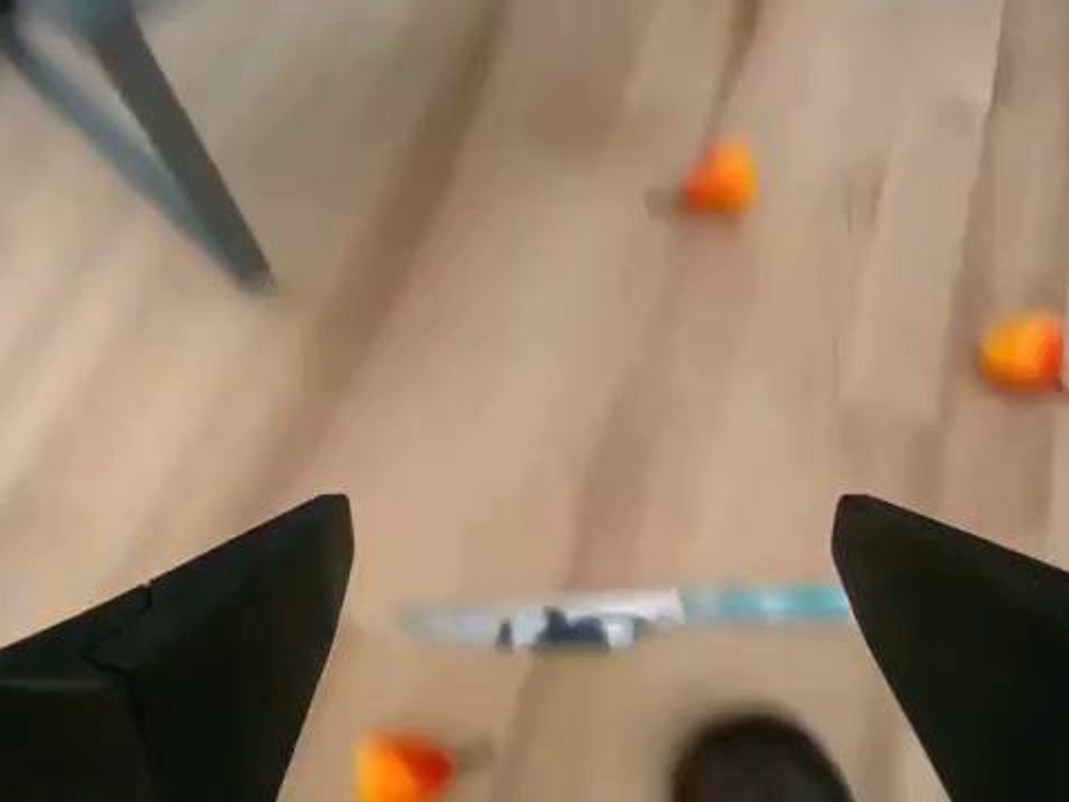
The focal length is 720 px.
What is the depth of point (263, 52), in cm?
39.1
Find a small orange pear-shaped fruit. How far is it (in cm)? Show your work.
Pixel: (718, 192)
Edge pixels: (687, 179), (756, 179)
Span in pixels = 756 - 687 = 69 px
Real span ≈ 3.2 cm
Distance = focal length × real span / span in pixels = 720 × 3.2 / 69 = 33.4 cm
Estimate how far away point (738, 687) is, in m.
0.28
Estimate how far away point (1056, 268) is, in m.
0.35
